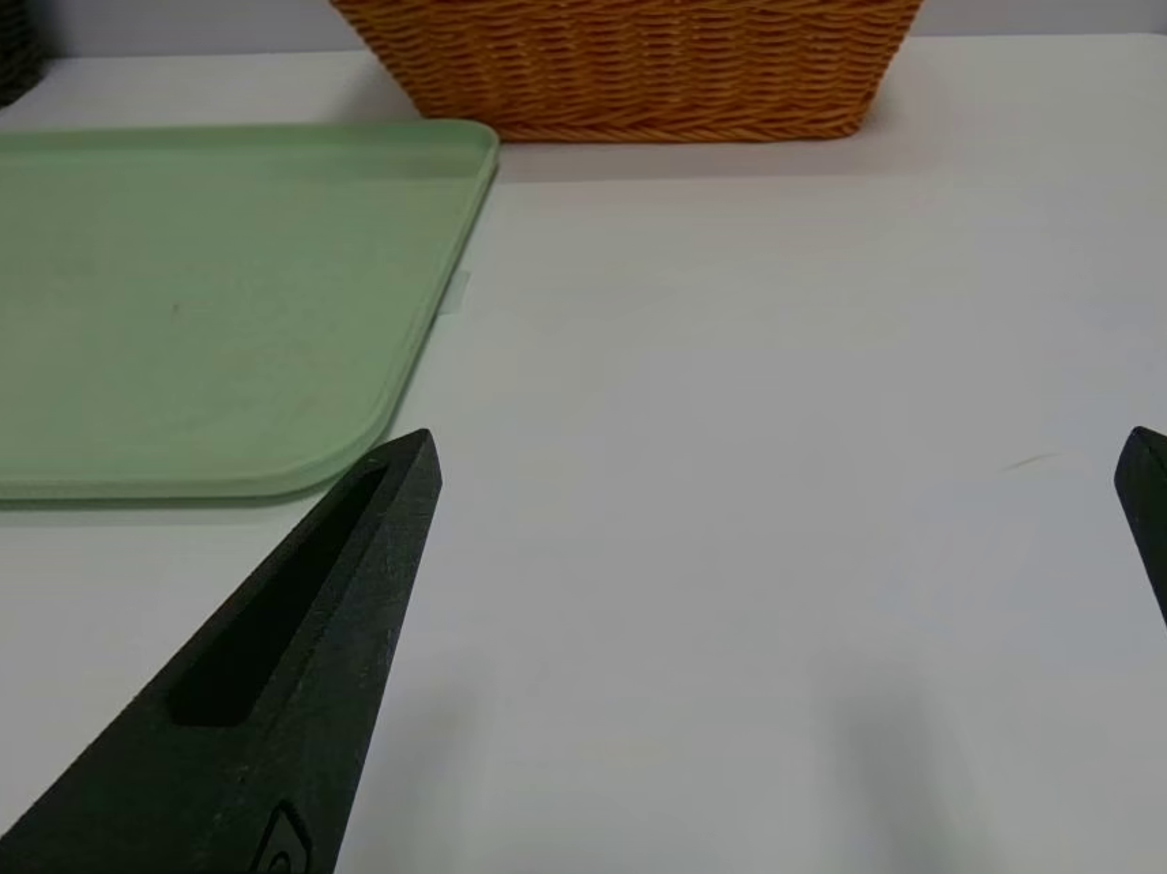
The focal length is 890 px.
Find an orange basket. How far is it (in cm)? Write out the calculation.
Pixel: (561, 70)
Opposite edges: (388, 70), (884, 70)
Span in pixels = 884 - 388 = 496 px
Physical span ≈ 23.2 cm
Distance from the camera = focal length · physical span / span in pixels = 890 · 23.2 / 496 = 41.6 cm
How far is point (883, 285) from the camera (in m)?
0.345
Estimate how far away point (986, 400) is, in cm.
28.9
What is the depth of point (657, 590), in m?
0.232
